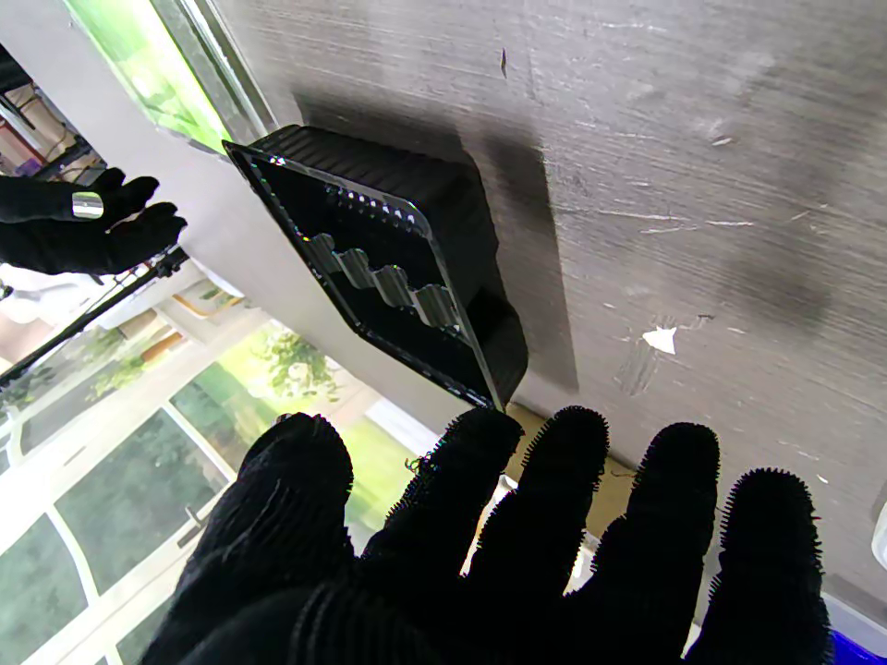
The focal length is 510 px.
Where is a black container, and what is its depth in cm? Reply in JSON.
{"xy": [417, 213], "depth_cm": 17.1}
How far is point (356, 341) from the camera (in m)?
0.570
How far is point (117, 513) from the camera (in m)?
0.689
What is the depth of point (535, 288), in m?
0.230
